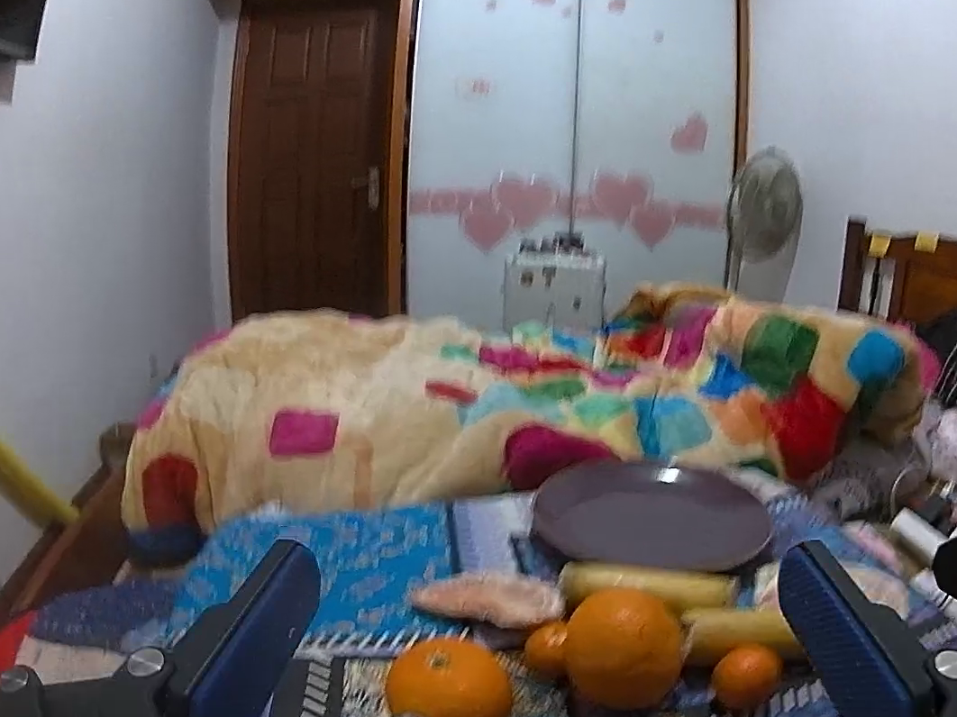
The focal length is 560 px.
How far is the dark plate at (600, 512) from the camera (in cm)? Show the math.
Actual span ≈ 19.4 cm
Edges: (533, 503), (770, 527)
Span in the image = √((770 - 533)² + (527 - 503)²) = 238 px
Depth = focal length × actual span / span in the image = 560 × 19.4 / 238 = 45.6 cm
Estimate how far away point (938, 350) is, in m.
1.19
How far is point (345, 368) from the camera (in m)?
0.87
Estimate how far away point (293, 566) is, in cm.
10.0
